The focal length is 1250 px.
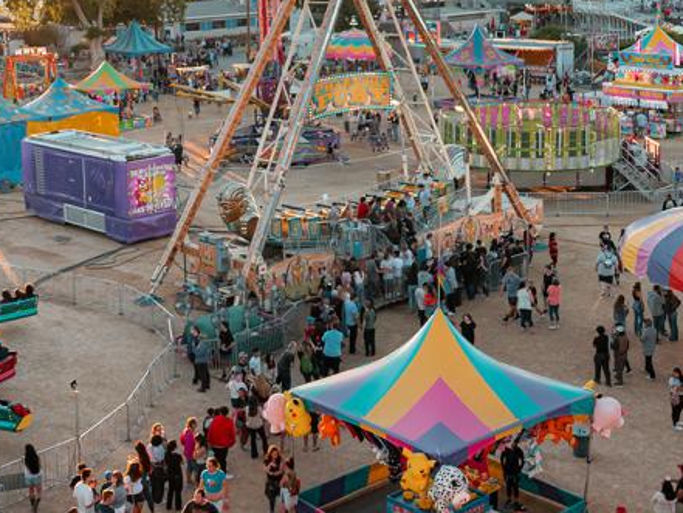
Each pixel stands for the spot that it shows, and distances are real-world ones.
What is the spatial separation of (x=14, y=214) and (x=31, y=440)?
674 inches

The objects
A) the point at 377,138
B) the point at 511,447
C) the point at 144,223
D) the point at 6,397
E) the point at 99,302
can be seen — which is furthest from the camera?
the point at 377,138

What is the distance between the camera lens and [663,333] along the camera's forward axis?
22718 millimetres

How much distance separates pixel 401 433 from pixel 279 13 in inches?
485

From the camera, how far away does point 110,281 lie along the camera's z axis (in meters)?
27.0

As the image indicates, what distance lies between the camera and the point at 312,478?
17102 millimetres

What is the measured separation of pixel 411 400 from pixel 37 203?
2103 centimetres

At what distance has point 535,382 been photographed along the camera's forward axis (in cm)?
1535

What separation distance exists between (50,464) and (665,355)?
10681 millimetres

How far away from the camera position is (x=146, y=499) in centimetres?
1632

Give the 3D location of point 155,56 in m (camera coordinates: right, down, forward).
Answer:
(-11.00, -11.83, 73.42)

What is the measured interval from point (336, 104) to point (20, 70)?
3682cm

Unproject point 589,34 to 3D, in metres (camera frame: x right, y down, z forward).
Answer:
(15.75, -14.09, 78.87)

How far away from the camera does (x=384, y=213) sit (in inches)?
1037

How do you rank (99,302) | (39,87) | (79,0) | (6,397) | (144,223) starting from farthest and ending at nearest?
1. (79,0)
2. (39,87)
3. (144,223)
4. (99,302)
5. (6,397)

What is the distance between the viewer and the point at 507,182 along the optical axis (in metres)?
27.5

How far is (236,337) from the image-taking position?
2122 cm

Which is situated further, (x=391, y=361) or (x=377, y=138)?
(x=377, y=138)

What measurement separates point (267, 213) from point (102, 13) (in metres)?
53.6

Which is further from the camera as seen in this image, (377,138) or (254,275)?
(377,138)

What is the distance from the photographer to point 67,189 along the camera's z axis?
1279 inches

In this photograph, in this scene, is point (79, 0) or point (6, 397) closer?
point (6, 397)

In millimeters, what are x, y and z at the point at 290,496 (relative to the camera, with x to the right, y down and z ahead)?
(-625, 2917, 15492)
